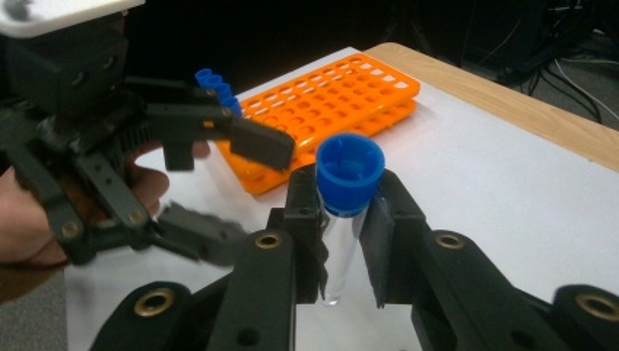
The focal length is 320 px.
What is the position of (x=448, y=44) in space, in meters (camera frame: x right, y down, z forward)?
(0.628, -0.584, 1.415)

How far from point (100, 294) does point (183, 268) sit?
0.256ft

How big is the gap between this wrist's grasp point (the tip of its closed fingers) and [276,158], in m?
0.092

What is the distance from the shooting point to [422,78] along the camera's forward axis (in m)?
0.505

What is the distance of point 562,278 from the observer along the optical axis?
0.247 m

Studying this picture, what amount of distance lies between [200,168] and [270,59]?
2.623 feet

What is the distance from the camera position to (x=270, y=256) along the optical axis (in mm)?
64

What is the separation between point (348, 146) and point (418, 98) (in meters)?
0.397

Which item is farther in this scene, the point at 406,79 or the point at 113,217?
the point at 406,79

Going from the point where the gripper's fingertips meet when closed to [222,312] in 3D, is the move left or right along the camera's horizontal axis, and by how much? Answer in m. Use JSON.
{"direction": "left", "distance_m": 0.023}

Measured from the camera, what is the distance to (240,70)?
1.021 m

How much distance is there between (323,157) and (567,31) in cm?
197.7

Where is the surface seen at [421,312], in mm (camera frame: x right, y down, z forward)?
(26, 31, 72)

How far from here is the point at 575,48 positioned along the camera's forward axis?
162.4 cm

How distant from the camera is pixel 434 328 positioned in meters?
0.067

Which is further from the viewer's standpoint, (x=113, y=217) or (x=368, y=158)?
(x=113, y=217)

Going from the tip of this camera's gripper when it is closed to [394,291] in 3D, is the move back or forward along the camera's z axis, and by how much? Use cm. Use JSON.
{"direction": "back", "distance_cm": 3.1}

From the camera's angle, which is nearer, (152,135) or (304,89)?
(152,135)

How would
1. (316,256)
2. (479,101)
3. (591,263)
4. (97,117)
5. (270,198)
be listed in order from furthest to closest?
(479,101)
(270,198)
(591,263)
(97,117)
(316,256)

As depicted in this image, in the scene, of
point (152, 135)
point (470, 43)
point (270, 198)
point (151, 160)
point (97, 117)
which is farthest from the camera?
point (470, 43)

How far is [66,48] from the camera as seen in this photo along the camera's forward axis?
0.146 m

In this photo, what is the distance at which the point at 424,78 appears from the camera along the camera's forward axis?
505 millimetres

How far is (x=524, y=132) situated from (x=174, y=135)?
375 millimetres

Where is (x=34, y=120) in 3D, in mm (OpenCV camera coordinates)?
(-132, -26, 151)

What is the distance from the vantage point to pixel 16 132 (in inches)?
5.62

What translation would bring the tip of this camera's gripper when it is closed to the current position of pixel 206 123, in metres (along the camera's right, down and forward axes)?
(-0.069, -0.037, 0.074)

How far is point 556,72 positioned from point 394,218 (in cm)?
193.8
